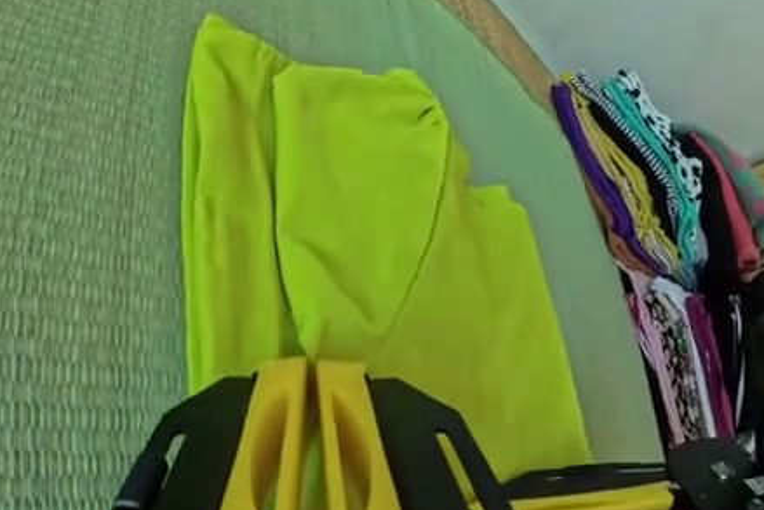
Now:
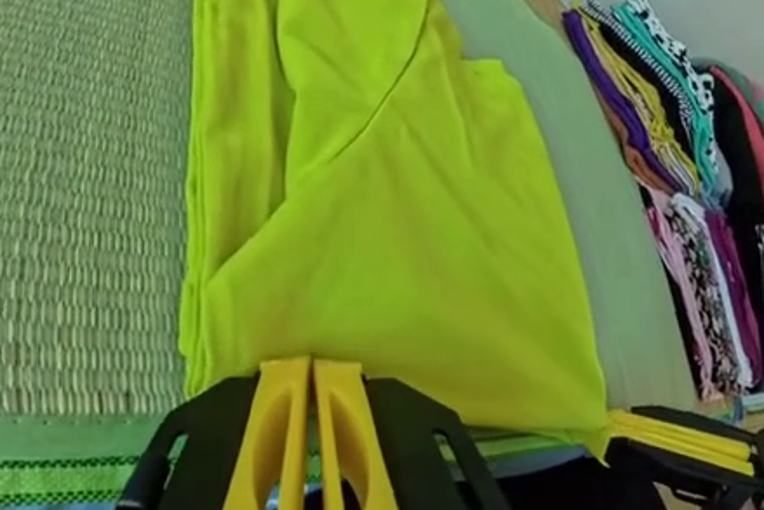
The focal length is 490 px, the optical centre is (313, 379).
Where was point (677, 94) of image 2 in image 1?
[665, 181]
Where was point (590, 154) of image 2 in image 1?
[579, 257]
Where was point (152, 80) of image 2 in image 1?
[130, 329]
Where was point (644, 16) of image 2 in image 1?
[635, 94]
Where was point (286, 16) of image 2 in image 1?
[285, 206]
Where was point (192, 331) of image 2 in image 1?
out of view
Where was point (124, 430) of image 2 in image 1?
out of view
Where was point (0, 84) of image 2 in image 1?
out of view
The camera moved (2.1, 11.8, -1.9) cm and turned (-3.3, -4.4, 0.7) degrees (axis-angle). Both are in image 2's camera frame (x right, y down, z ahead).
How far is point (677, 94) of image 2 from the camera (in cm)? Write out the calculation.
Same point in image 1: (665, 181)
Lens distortion: too large to triangulate
Estimated depth ≈ 68.7 cm
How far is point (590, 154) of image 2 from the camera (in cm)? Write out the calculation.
Same point in image 1: (579, 257)
Lens distortion: too large to triangulate
Estimated depth ≈ 63.0 cm
